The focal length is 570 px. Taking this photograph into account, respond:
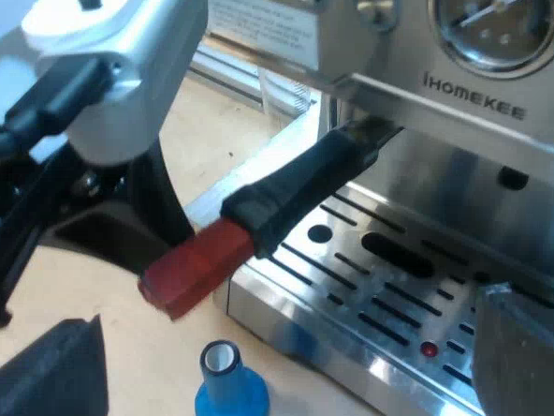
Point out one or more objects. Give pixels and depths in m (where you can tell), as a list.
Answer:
- clear measuring glass [283,97]
- slotted drip tray [380,297]: 0.383 m
- blue tamper [229,387]: 0.352 m

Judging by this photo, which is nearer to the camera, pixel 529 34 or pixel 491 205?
pixel 529 34

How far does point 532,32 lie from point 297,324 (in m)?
0.249

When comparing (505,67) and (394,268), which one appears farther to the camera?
(394,268)

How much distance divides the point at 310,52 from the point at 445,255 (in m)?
0.213

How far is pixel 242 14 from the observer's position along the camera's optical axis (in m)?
0.262

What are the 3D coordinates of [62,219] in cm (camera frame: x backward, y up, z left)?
(-20.8, -0.4, 7.8)

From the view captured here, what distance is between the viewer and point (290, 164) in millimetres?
267

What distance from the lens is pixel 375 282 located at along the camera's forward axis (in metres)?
0.392

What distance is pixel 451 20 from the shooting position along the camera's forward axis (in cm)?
19.6

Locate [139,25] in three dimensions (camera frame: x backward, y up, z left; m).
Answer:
(-0.157, 0.050, 0.037)

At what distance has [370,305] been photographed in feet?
1.246

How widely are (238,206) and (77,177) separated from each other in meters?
0.069

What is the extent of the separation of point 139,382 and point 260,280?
0.117 meters

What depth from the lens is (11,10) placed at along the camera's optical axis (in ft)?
0.588

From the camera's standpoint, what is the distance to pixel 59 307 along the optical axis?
46.9 centimetres

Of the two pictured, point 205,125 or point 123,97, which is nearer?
point 123,97

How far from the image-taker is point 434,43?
20.6 cm
